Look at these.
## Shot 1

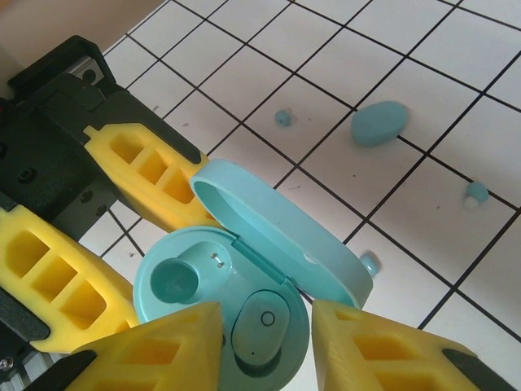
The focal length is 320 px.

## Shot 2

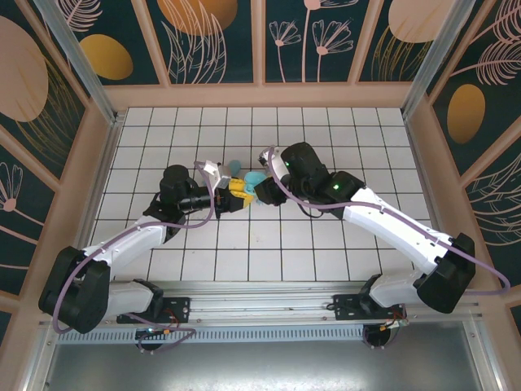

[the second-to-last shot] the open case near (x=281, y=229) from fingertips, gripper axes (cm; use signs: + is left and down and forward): -0.3, -2.8, +0.4
